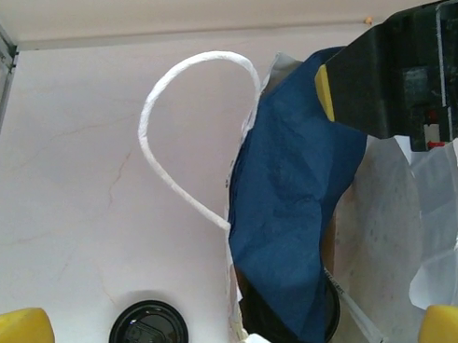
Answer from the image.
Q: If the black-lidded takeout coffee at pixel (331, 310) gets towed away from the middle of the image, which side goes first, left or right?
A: right
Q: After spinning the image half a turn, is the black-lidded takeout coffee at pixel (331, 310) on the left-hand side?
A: yes
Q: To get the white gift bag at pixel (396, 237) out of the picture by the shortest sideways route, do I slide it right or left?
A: right
